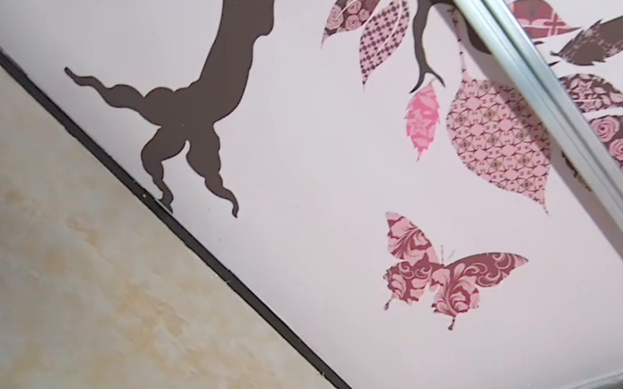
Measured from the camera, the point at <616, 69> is 522 mm away.
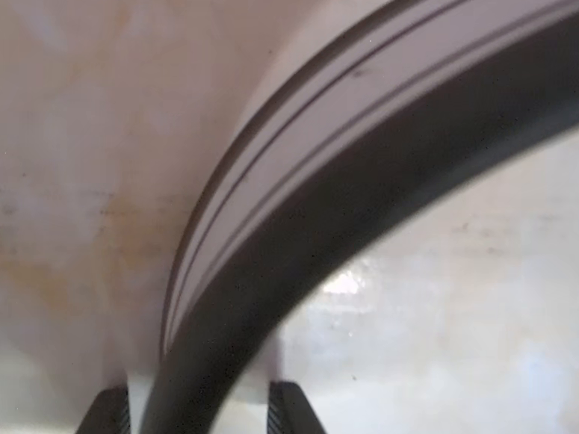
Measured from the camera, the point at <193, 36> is 71 mm away.
